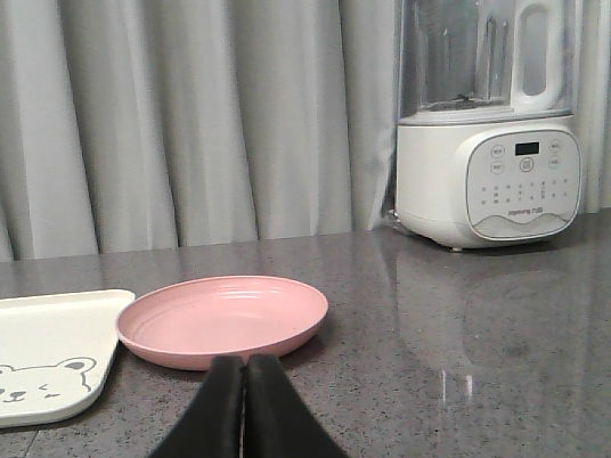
Sweeping your eyes across from the left edge, would the tray @ (16,361) be seen before or after the midpoint?
before
Would the tray @ (16,361) be cut away before the middle if you cropped the photo bit by bit from its right side?
no
